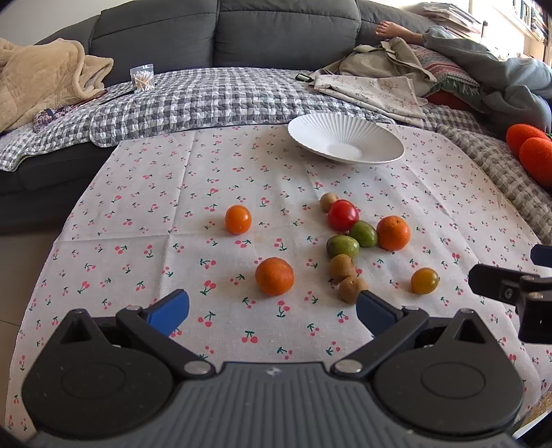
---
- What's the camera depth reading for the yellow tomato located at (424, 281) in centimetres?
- 22.9 centimeters
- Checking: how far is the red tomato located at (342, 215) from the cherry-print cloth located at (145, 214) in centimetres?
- 25.6 centimeters
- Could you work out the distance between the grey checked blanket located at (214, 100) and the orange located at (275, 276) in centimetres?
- 45.5 centimeters
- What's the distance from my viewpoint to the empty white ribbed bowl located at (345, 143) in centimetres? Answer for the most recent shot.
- 47.0 centimeters
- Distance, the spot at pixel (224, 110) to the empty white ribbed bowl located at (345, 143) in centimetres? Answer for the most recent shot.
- 26.4 centimeters
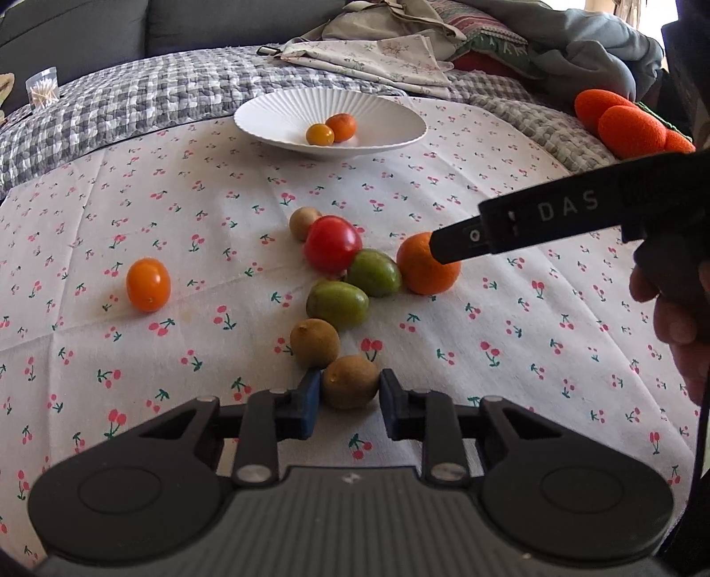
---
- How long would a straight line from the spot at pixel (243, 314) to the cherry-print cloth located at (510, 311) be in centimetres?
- 18.0 centimeters
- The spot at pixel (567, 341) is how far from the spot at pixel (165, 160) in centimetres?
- 42.1 centimeters
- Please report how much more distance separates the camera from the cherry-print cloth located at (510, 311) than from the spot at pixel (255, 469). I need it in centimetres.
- 15.4 centimeters
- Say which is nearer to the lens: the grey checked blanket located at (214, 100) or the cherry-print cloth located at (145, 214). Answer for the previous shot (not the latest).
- the cherry-print cloth
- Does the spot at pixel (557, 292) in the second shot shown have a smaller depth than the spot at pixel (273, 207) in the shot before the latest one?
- yes
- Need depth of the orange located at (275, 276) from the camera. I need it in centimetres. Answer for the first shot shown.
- 22.7 centimeters
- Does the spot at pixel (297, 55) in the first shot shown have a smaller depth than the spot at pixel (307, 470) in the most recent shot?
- no
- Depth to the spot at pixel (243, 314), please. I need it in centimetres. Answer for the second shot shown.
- 19.3 centimeters
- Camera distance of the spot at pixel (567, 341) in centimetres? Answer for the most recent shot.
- 20.2 centimeters
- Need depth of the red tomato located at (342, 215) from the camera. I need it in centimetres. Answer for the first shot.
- 29.2 centimeters
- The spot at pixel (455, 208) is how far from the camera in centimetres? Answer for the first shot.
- 34.5 centimeters
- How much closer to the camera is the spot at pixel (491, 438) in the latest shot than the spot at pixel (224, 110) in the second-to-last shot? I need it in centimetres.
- 42.6 centimeters
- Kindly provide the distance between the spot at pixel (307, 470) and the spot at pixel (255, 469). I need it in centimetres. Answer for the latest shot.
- 1.2 centimeters
